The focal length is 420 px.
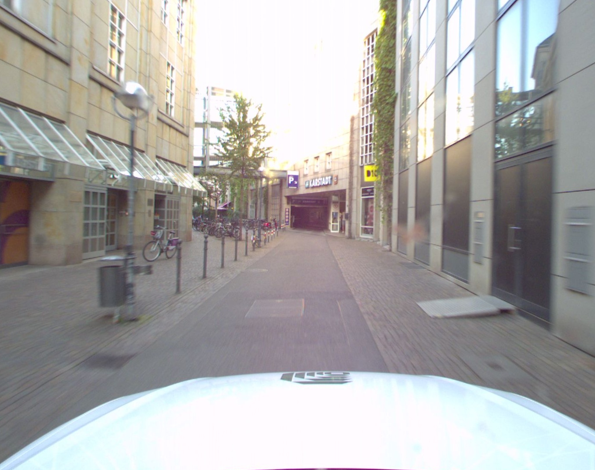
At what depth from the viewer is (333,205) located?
33.6m

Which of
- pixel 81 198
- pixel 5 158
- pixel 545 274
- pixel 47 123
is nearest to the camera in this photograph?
pixel 545 274

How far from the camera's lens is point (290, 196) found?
1628 inches

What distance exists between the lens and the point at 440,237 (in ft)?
33.9

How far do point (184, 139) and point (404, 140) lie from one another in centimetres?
1098

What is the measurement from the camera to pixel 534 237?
18.9ft

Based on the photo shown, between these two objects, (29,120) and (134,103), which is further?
(29,120)

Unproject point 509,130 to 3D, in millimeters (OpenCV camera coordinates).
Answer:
(3658, -1786, 7073)

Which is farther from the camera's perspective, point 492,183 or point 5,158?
point 5,158

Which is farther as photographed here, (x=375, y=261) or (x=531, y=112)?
(x=375, y=261)

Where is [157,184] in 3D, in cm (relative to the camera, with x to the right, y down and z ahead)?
(-500, -182, 1527)

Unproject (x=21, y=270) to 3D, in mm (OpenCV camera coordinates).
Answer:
(-6818, 850, 10743)

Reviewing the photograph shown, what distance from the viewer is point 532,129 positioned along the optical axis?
7.18 m

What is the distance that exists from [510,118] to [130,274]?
6590 millimetres

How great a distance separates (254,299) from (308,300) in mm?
1006

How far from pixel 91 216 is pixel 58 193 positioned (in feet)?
6.54

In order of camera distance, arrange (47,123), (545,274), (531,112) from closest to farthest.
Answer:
1. (545,274)
2. (531,112)
3. (47,123)

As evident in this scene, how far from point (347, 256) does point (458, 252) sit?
6.54m

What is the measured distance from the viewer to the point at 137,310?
6628mm

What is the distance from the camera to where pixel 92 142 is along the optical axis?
1237 cm

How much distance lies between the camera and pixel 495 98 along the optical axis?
7.13 meters

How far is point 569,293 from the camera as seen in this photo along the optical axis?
4.91 m

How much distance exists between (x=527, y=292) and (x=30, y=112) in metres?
11.2
